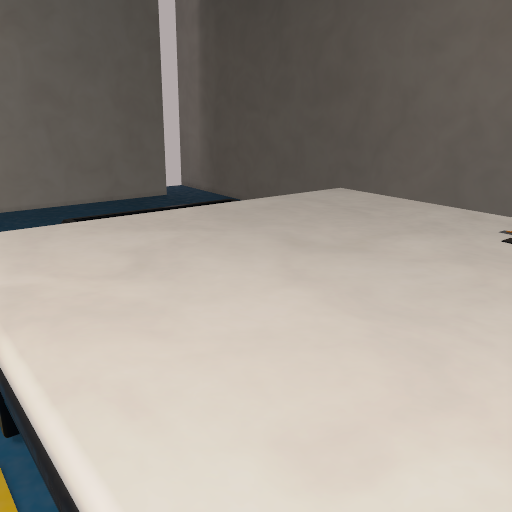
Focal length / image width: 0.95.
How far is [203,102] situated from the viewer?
21.701 feet

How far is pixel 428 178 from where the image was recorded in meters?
4.139

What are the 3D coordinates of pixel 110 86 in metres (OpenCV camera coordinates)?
(-1.738, -2.025, 5.826)

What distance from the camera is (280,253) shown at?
1.399m

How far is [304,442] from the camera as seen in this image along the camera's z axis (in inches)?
23.94

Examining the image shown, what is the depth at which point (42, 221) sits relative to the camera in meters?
5.020

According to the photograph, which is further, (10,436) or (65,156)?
(65,156)

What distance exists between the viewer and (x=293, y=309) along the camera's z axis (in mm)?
1010

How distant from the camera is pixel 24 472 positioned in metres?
1.582

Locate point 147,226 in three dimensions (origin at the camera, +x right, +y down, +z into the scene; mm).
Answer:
(-378, -103, 1699)

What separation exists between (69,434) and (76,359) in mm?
199

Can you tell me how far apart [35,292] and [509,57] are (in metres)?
3.629

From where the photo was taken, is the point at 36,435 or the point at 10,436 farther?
the point at 10,436

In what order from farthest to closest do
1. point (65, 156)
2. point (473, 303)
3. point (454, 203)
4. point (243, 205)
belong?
point (65, 156)
point (454, 203)
point (243, 205)
point (473, 303)

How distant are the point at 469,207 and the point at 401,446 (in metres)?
3.683

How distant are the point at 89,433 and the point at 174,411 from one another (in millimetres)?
111

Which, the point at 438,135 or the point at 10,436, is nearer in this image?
the point at 10,436

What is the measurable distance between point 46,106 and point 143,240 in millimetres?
4688

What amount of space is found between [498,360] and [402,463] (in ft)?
1.115

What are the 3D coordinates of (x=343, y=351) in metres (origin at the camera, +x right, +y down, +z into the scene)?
(0.150, 0.164, 0.837)

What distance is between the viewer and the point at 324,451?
59.2 centimetres

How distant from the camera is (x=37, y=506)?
1.448m

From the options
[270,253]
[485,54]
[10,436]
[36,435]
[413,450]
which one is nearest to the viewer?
[413,450]
